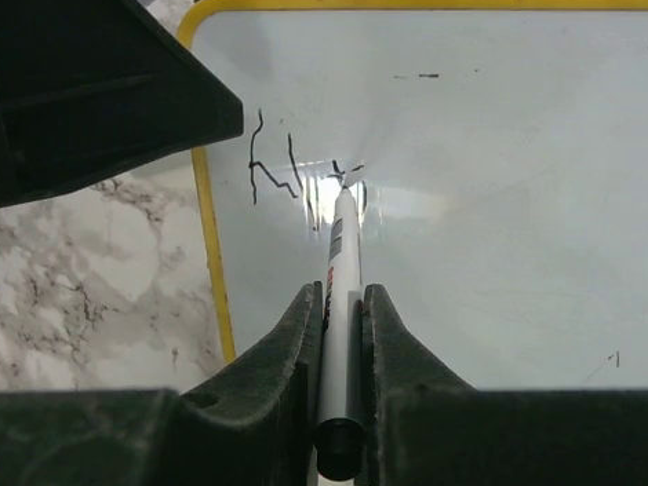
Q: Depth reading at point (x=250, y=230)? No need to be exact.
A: 238 mm
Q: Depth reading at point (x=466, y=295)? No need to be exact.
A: 236 mm
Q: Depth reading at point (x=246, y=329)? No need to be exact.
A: 262 mm
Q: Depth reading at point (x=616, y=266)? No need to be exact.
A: 218 mm
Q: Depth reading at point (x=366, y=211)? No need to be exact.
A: 226 mm
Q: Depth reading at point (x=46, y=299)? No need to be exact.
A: 364 mm
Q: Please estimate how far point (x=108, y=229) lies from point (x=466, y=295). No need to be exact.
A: 259 mm
